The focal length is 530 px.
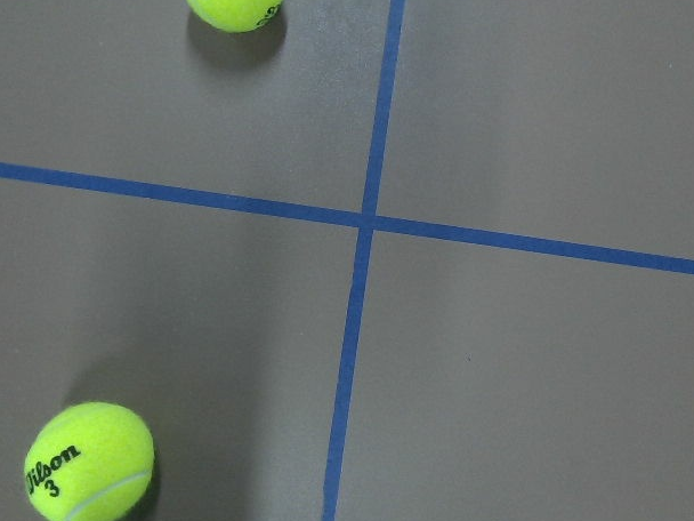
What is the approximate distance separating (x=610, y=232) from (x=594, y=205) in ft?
0.073

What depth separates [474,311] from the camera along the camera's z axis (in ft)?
1.191

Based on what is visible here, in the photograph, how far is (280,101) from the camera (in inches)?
14.39

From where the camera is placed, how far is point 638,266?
0.372 metres

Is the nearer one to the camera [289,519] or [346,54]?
[289,519]

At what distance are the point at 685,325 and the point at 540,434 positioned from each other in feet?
0.424

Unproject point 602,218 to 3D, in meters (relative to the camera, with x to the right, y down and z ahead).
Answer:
(0.180, -0.029, 0.372)

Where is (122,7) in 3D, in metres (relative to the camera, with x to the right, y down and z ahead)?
(-0.156, -0.176, 0.364)

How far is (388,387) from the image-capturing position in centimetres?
35.6

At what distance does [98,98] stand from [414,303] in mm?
258

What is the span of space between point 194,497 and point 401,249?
21.4 centimetres

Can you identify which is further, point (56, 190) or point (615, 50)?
point (615, 50)

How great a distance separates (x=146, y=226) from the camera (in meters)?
0.355

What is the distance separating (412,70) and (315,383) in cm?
22.8

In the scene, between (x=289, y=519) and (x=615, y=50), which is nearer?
(x=289, y=519)

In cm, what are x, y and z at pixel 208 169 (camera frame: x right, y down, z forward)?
(-9.5, -6.2, 36.0)

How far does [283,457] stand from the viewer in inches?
13.77

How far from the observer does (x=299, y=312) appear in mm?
357

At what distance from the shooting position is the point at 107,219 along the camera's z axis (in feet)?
1.162

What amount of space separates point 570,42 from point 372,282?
0.225 meters

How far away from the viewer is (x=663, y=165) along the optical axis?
377mm
